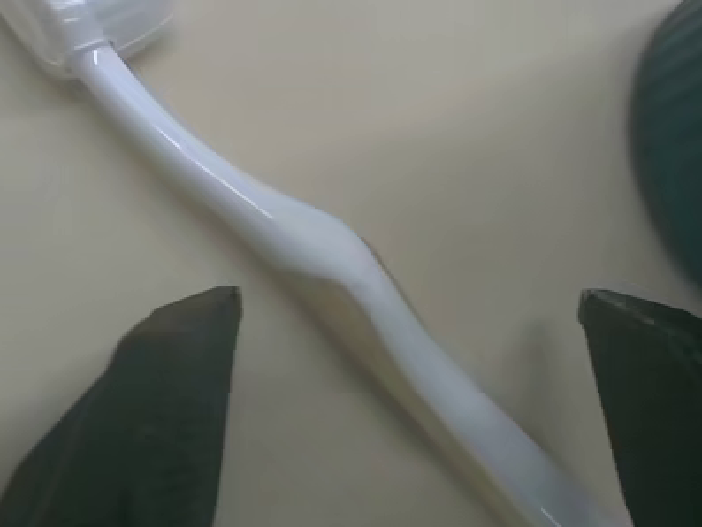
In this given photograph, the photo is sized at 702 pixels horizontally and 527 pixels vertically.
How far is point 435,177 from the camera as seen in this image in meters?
0.113

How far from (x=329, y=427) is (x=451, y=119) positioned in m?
0.055

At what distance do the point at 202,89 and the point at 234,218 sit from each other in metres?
0.023

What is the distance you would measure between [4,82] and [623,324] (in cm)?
9.3

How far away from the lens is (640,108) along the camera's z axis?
0.131 m

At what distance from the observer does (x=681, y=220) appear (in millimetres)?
124

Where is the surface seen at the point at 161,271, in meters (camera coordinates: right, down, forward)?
(-0.027, 0.001, 0.100)

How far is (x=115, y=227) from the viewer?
0.101 meters

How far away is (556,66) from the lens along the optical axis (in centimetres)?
12.7

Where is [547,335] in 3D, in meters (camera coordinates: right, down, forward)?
(0.031, 0.011, 0.111)

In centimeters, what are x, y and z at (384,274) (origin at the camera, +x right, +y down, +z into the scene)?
(0.5, 0.2, 10.1)

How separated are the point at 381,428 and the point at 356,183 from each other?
0.123 ft

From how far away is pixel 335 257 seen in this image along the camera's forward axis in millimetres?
97

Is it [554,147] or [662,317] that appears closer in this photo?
[662,317]

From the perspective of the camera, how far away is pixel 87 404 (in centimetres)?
7.1

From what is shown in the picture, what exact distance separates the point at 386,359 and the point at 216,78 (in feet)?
0.165

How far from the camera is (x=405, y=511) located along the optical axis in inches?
3.88

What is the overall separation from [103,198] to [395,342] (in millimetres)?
47

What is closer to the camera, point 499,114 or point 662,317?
point 662,317

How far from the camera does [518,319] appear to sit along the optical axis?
0.110 meters
